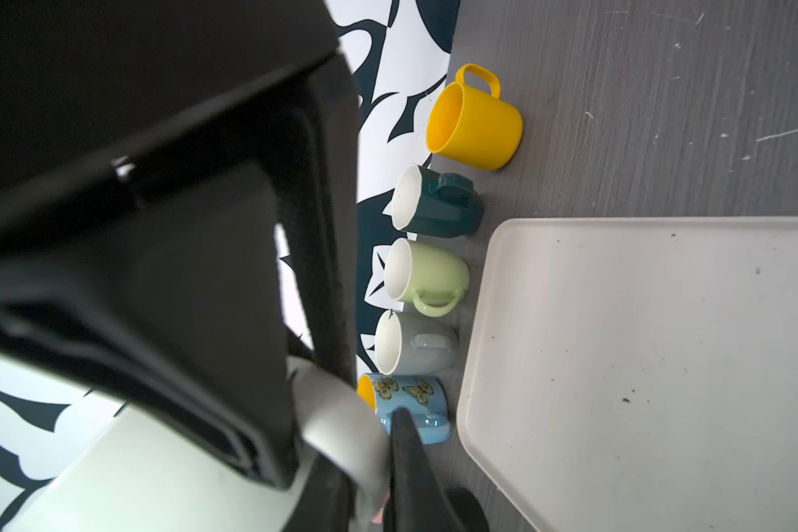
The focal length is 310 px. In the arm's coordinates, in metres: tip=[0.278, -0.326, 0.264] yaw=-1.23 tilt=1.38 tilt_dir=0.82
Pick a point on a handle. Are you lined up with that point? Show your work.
Handle: at (345, 431)
Spot straight below the gripper: (777, 445)
Error right in the picture ≈ 0.019 m (measured parallel to the ground, though from here the point appears left of the landing spot)
Error up in the picture ≈ -0.003 m
Picture right, in the arm's axes = (cos(yaw), sin(yaw)) = (cos(-1.23), sin(-1.23)) = (0.334, -0.942)
Picture up, in the arm's axes = (-sin(yaw), cos(yaw)) = (0.942, 0.334)
Move = error right × picture right + error up × picture up = 0.019 × (0.334, -0.942) + (-0.003) × (0.942, 0.334) = (0.004, -0.019) m
New position = tip + move = (0.278, -0.326) + (0.004, -0.019) = (0.282, -0.345) m
Distance to move = √(0.004² + (-0.019)²) = 0.019 m
Lined up (within 0.02 m)? 0.019 < 0.02, so yes
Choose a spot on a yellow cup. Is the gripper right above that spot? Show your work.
Yellow cup: at (474, 123)
Spot straight below the gripper: (777, 445)
Error right in the picture ≈ -0.060 m
Error up in the picture ≈ 0.311 m
Picture right, in the arm's axes = (cos(yaw), sin(yaw)) = (cos(-1.23), sin(-1.23)) = (0.334, -0.942)
Picture up, in the arm's axes = (-sin(yaw), cos(yaw)) = (0.942, 0.334)
Move = error right × picture right + error up × picture up = -0.060 × (0.334, -0.942) + 0.311 × (0.942, 0.334) = (0.273, 0.160) m
New position = tip + move = (0.278, -0.326) + (0.273, 0.160) = (0.551, -0.166) m
Distance to move = √(0.273² + 0.160²) = 0.316 m
Lined up (within 0.02 m)? 0.316 ≥ 0.02, so no
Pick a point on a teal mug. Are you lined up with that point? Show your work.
Teal mug: at (436, 212)
Spot straight below the gripper: (777, 445)
Error right in the picture ≈ -0.148 m
Error up in the picture ≈ 0.253 m
Picture right, in the arm's axes = (cos(yaw), sin(yaw)) = (cos(-1.23), sin(-1.23)) = (0.334, -0.942)
Picture up, in the arm's axes = (-sin(yaw), cos(yaw)) = (0.942, 0.334)
Move = error right × picture right + error up × picture up = -0.148 × (0.334, -0.942) + 0.253 × (0.942, 0.334) = (0.189, 0.224) m
New position = tip + move = (0.278, -0.326) + (0.189, 0.224) = (0.467, -0.102) m
Distance to move = √(0.189² + 0.224²) = 0.293 m
Lined up (within 0.02 m)? 0.293 ≥ 0.02, so no
